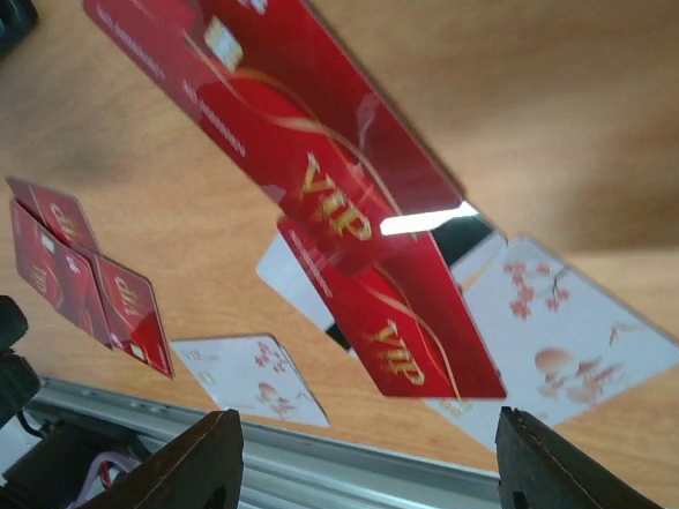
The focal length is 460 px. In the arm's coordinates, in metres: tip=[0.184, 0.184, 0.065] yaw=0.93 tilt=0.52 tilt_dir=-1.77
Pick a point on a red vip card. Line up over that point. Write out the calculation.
Red vip card: pixel (58, 210)
Where the gripper would land: (457, 282)
Gap right in the picture ≈ -0.199 m
Gap up in the picture ≈ -0.025 m, after correcting for the viewing angle (in raw pixels, the point is above the landing spot)
Picture right, in the arm's axes = (cos(yaw), sin(yaw)) = (cos(0.93), sin(0.93)) = (0.598, 0.802)
Picture up, in the arm's axes = (-sin(yaw), cos(yaw)) = (-0.802, 0.598)
Move = gap right · picture right + gap up · picture up = -0.199 · (0.598, 0.802) + (-0.025) · (-0.802, 0.598) = (-0.099, -0.175) m
New position = tip + move = (0.184, 0.184) + (-0.099, -0.175) = (0.085, 0.009) m
Distance to move = √((-0.099)² + (-0.175)²) = 0.201 m
Lined up to begin with (within 0.02 m)? 0.201 ≥ 0.02, so no
